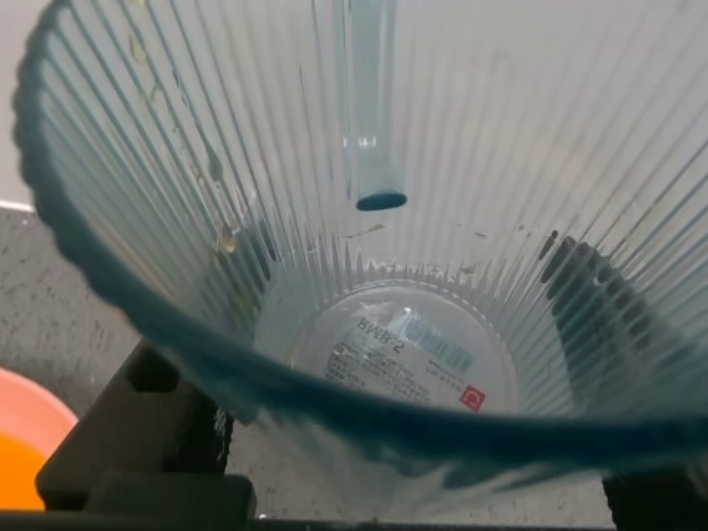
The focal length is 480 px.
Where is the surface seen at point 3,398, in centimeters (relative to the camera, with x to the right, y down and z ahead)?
(-14.5, 5.5, 19.9)

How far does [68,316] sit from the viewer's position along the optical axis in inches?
11.52

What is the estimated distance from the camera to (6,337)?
272 millimetres

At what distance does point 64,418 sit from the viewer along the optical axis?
19.2cm

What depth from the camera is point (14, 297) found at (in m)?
0.288

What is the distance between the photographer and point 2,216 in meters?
0.319

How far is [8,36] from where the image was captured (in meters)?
0.252

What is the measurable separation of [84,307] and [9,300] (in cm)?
4.0

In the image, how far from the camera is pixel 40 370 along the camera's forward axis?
267 mm

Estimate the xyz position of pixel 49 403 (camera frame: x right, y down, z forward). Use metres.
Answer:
(-0.122, 0.055, 0.193)

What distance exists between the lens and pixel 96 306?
30.4 cm

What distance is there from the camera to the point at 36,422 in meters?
0.201

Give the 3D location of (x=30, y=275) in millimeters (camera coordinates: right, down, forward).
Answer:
(-202, 6, 300)
